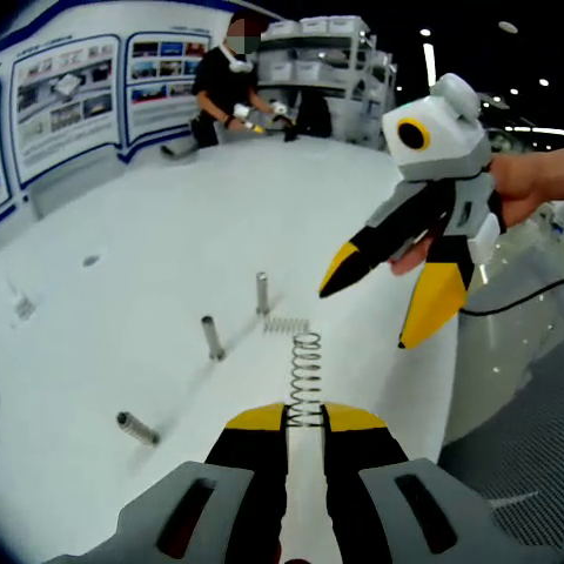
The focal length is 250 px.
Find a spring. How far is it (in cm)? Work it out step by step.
Position in the image: (289, 326)
Edge pixels: (263, 324), (308, 327)
Size in the image = √((308 − 263)² + (327 − 324)²) = 45 px
Real size ≈ 5.2 cm
Distance = focal length × real size ÷ size in the image = 250 × 5.2 ÷ 45 = 28.9 cm
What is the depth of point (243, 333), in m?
0.273
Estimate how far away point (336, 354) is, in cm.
26.2
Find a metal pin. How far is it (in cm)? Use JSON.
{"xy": [208, 326], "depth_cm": 20.8}
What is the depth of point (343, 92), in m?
1.916
